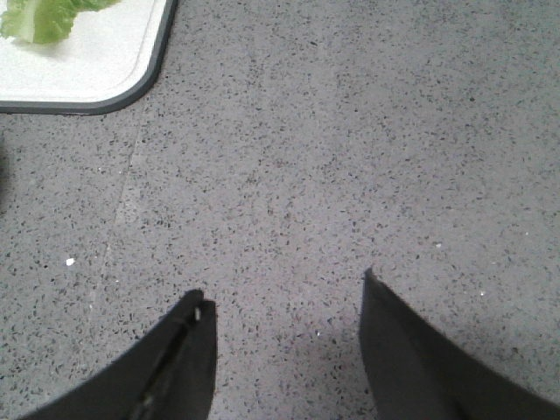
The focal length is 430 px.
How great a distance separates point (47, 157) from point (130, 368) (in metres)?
0.262

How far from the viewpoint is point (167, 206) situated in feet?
0.899

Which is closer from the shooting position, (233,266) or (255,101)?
(233,266)

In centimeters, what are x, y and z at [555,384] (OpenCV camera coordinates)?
(14.0, 9.3, 21.8)

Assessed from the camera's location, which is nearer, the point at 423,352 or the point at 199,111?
the point at 423,352

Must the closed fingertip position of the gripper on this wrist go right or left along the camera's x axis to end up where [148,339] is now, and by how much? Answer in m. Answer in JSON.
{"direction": "left", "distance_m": 0.029}

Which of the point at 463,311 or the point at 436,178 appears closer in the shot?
the point at 463,311

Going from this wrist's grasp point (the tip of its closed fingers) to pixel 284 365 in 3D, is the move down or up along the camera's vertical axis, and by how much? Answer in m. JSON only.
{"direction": "down", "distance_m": 0.054}

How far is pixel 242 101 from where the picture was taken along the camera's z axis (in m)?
0.315

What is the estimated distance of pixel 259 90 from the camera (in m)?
0.320

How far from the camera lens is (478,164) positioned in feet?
0.928

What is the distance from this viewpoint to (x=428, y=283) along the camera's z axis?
0.803 feet

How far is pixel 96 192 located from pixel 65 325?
0.280 ft

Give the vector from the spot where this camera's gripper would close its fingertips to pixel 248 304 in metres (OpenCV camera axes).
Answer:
(-0.019, 0.027, 0.126)

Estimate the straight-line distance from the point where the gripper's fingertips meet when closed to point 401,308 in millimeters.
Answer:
33

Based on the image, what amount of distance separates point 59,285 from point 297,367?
0.144 metres

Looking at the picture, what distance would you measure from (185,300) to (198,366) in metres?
0.019

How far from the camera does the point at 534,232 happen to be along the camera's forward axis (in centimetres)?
25.8

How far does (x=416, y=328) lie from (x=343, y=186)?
0.194 metres

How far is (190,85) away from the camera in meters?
0.325

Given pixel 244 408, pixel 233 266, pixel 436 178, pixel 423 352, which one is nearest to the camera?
pixel 423 352

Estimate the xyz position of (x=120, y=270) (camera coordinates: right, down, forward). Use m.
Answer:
(-0.092, 0.042, 0.254)

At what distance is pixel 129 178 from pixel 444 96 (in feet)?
0.748

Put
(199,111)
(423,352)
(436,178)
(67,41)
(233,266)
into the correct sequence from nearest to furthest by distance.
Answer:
1. (423,352)
2. (233,266)
3. (436,178)
4. (199,111)
5. (67,41)

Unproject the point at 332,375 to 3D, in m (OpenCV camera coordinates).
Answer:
(0.029, 0.090, 0.223)

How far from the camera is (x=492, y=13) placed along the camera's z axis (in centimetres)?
35.3

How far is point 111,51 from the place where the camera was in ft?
1.102
